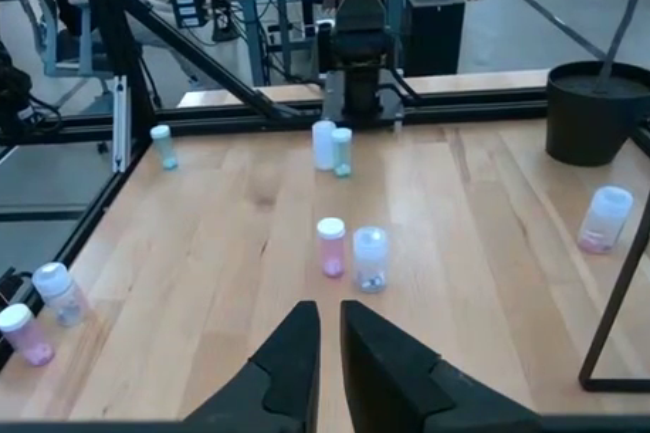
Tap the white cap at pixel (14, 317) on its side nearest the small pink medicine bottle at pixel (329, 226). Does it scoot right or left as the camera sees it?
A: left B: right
A
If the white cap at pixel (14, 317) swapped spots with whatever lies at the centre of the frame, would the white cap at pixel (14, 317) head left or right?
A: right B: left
A
